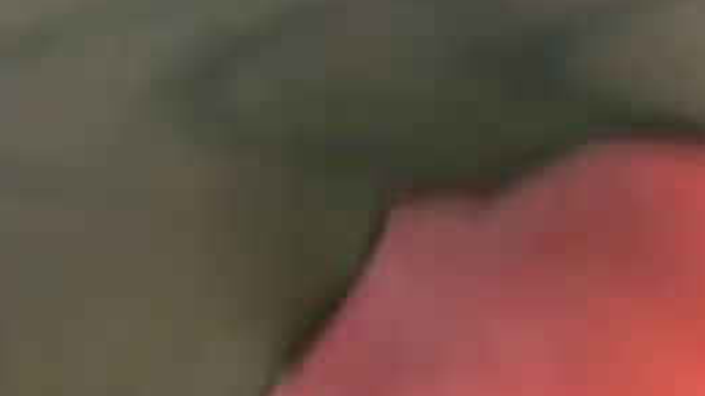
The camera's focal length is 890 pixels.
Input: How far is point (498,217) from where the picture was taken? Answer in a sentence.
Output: It's about 27.4 cm away.
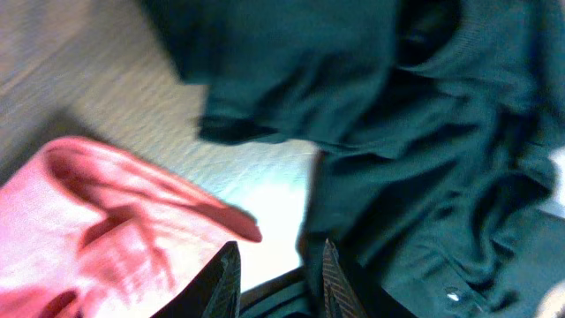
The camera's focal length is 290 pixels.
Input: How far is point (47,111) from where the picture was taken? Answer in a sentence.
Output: It's about 15.8 cm away.
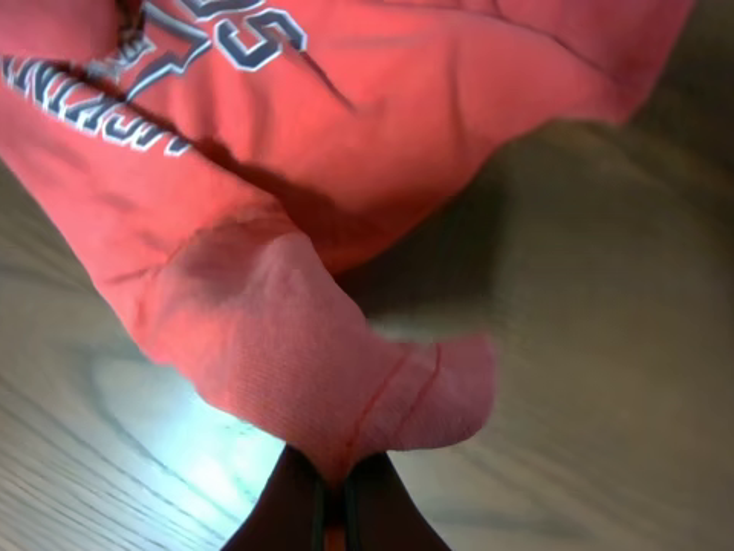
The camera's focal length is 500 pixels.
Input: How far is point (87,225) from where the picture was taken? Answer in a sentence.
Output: It's about 25.8 cm away.
